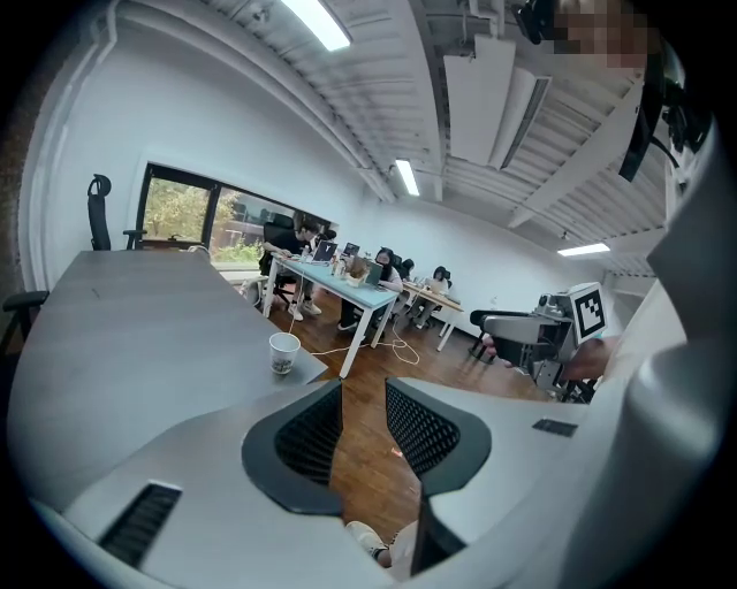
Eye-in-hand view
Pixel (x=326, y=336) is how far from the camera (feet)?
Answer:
6.3
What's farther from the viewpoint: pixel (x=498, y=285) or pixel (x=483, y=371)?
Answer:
pixel (x=498, y=285)
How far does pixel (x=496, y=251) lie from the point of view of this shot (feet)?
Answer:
11.0
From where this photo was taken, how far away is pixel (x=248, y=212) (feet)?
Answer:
6.8
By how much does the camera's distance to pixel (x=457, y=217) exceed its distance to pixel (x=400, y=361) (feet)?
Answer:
5.5
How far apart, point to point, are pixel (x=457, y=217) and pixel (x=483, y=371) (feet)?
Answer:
10.7
